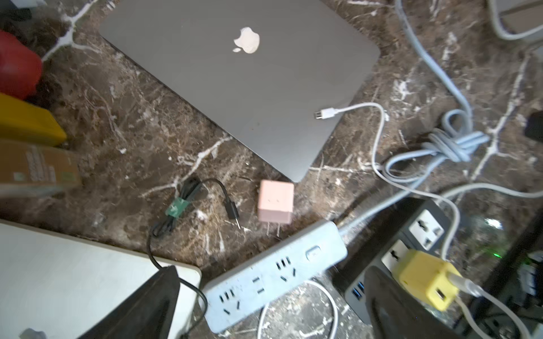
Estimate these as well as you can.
Input: Compare the point at (357, 290) with the point at (428, 72): which one is closer to the camera?
a) the point at (428, 72) b) the point at (357, 290)
Output: b
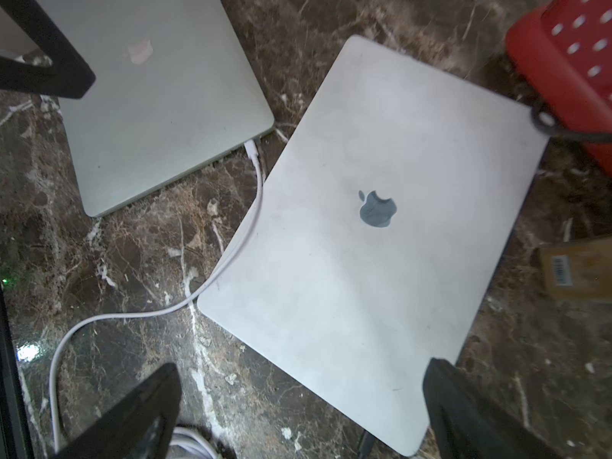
Input: Compare the point at (139, 29) with the point at (202, 375): which one is closer to the camera?
a) the point at (139, 29) b) the point at (202, 375)
Output: b
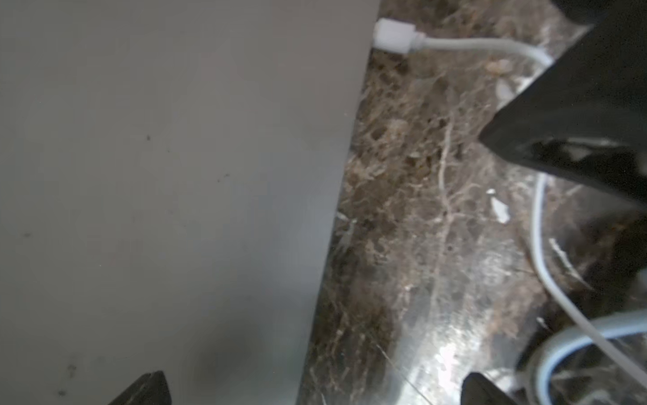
Input: Compare the point at (193, 138) with the point at (642, 235): which one is closer to the camera?
a) the point at (193, 138) b) the point at (642, 235)
Output: a
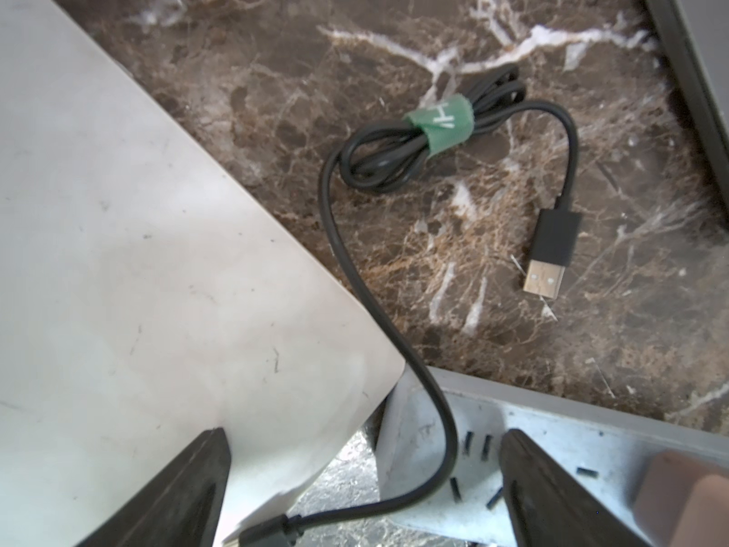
Input: Compare the point at (515, 20) with the point at (517, 467): which one is closer to the camera?
a) the point at (517, 467) b) the point at (515, 20)
Output: a
